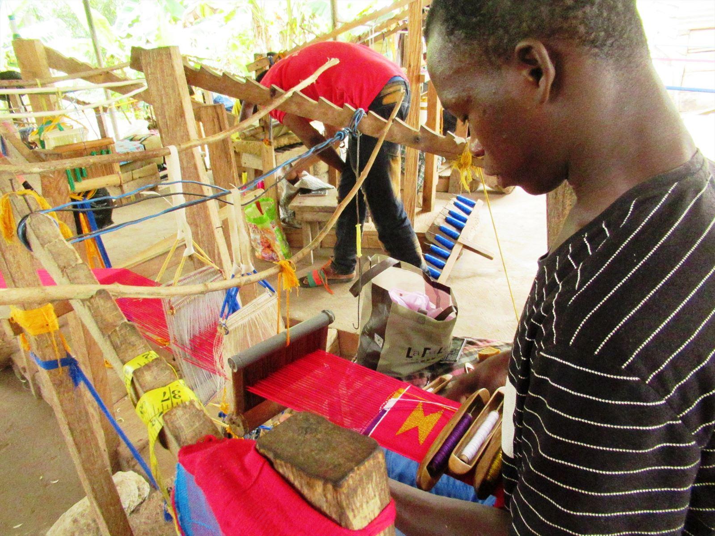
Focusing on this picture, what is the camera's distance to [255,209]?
355 centimetres

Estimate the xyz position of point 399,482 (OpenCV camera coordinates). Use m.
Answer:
(0.11, 0.56, 1.11)

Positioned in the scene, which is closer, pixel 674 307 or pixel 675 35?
pixel 674 307

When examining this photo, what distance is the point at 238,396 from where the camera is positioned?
128 cm

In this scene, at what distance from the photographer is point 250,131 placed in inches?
163

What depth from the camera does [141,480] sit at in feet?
6.40

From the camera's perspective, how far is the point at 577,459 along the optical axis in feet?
1.89

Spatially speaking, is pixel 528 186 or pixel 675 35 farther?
pixel 675 35

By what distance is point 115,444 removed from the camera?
2088 millimetres

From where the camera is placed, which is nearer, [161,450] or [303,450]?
[303,450]

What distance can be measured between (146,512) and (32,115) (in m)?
1.63

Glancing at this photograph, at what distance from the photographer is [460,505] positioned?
0.96 m

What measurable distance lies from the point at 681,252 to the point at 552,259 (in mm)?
208

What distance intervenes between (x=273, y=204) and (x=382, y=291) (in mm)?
1888

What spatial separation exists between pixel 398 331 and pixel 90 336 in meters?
1.33

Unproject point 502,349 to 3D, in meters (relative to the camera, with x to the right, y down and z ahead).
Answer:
(0.77, 0.43, 2.27)

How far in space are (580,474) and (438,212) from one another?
387cm

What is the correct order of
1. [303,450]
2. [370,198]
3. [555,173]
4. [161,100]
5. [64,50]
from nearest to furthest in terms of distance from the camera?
1. [303,450]
2. [555,173]
3. [161,100]
4. [370,198]
5. [64,50]

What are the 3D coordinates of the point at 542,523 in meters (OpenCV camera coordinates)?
(0.27, 0.38, 0.64)

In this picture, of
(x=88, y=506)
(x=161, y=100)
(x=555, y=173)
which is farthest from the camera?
(x=88, y=506)

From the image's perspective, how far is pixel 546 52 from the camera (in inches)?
22.7

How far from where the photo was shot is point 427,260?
11.9 feet

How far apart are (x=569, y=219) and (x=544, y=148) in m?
0.17
